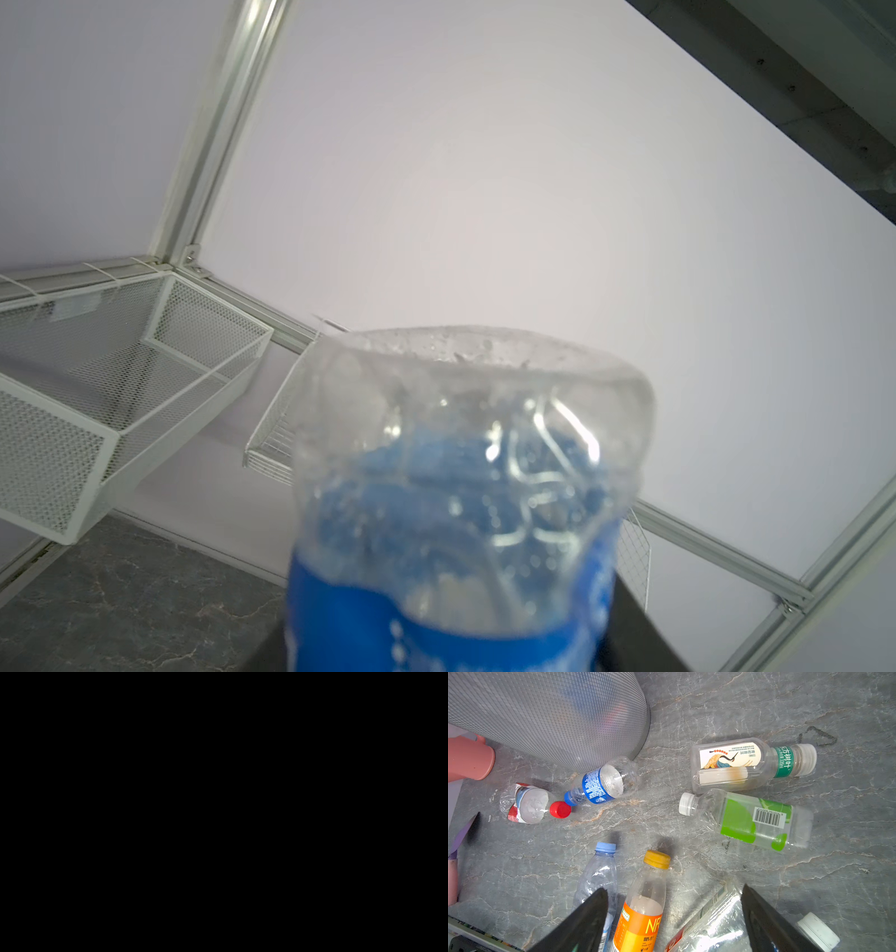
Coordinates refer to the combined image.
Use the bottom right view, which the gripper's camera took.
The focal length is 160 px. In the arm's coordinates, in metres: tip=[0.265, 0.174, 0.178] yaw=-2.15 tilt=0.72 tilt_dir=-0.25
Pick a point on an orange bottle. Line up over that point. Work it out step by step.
Orange bottle: at (641, 914)
Spot straight below the gripper: (701, 863)
Gap right in the picture ≈ -0.074 m
Gap up in the picture ≈ -0.057 m
Picture right, in the arm's axes = (cos(yaw), sin(yaw)) = (cos(-2.15), sin(-2.15)) = (-0.547, -0.837)
Picture up, in the arm's axes = (-sin(yaw), cos(yaw)) = (0.837, -0.547)
Move = gap right × picture right + gap up × picture up = -0.074 × (-0.547, -0.837) + (-0.057) × (0.837, -0.547) = (-0.007, 0.093) m
Target = tip + move = (0.265, 0.174) + (-0.007, 0.093) = (0.258, 0.267) m
Distance to move = √((-0.007)² + 0.093²) = 0.093 m
Lined up before moving (within 0.02 m)? 0.093 ≥ 0.02, so no
